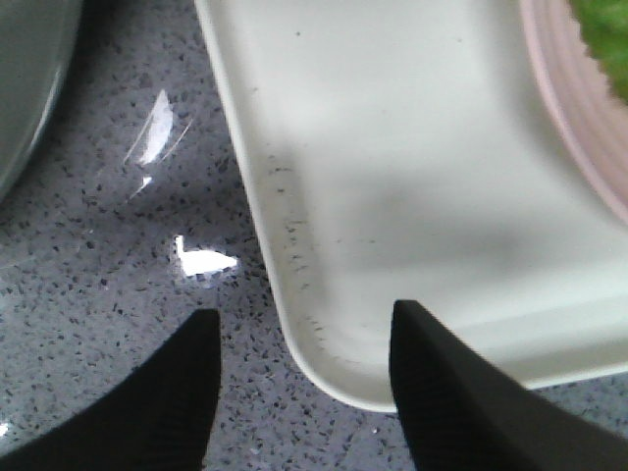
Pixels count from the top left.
**Question:** how far away is the point at (431, 435) from the camera in this shot
Tell me briefly.
**Answer:** It's about 9.2 cm away.

**Question:** Work out how far the point at (80, 212) is from the point at (431, 435). Tell me briefly.
**Answer:** That's roughly 13.0 cm.

**Question:** For this image, determine the depth of the point at (34, 154). Tell me briefly.
**Answer:** About 16.2 cm from the camera.

**Question:** Is the point at (151, 283) at less than 7 cm from the camera?
**Answer:** No.

**Question:** Estimate depth: the point at (300, 276). Tell me briefly.
**Answer:** Roughly 15.6 cm.

**Question:** Tell me the distance from the viewpoint to the point at (154, 239). Tell me briefly.
**Answer:** Approximately 16.5 cm.

**Question:** depth from camera for the point at (80, 212)
Tell me briefly.
**Answer:** The camera is 16.5 cm from the point at (80, 212).

**Question:** Checking: how far is the point at (34, 154) from the point at (300, 276)? Tell me briefly.
**Answer:** It comes to 9.7 cm.

